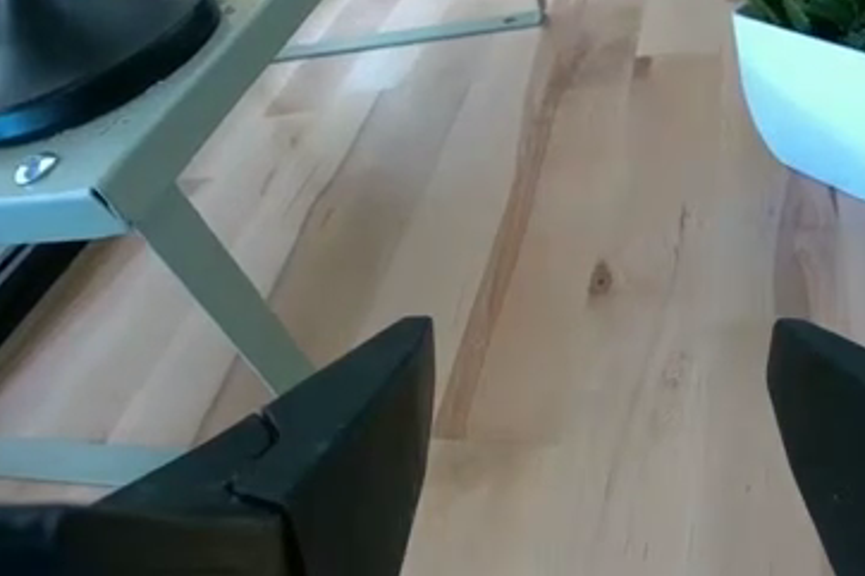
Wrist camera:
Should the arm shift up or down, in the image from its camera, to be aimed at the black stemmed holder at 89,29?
up
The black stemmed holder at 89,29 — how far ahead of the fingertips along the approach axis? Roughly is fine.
approx. 8 cm
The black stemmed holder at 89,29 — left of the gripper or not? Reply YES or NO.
YES
